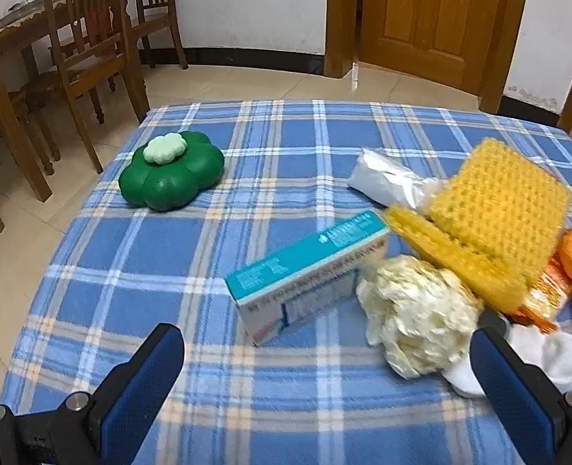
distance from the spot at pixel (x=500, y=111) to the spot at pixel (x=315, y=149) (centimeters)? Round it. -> roughly 166 cm
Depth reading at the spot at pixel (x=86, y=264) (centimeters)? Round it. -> It's 24 cm away.
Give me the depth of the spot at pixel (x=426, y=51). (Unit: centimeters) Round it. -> Around 166 cm.
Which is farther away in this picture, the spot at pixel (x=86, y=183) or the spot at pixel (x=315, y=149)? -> The farther one is the spot at pixel (x=86, y=183).
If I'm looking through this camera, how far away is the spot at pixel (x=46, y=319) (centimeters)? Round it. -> Close to 20 cm.
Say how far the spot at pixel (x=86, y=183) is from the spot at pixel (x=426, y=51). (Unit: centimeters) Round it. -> Looks like 187 cm.
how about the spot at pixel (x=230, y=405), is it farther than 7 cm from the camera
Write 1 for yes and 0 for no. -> 1
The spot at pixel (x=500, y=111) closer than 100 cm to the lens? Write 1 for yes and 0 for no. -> 0
